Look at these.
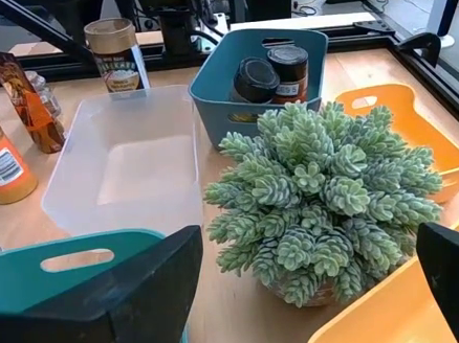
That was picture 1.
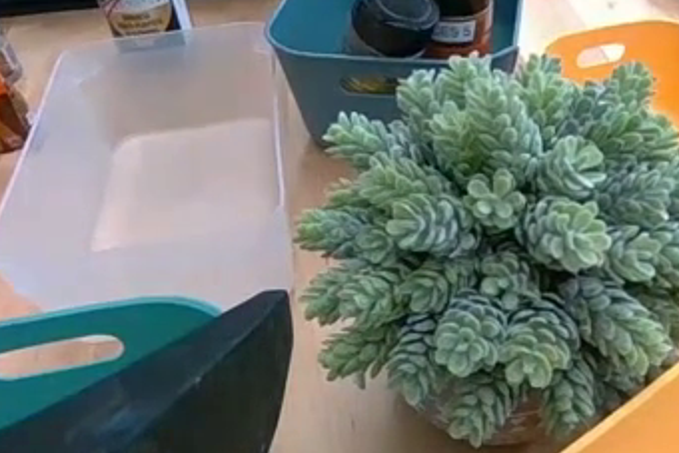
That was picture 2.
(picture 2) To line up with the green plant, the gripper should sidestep right.
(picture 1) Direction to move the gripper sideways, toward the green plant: right.
